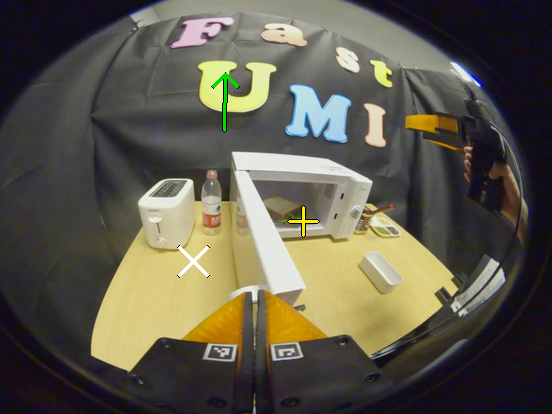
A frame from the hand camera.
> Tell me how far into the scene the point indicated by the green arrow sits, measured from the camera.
58.8 cm
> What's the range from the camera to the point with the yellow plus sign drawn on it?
67.4 cm
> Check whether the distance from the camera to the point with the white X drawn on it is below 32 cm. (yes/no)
No
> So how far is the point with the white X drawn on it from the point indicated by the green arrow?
85.0 cm
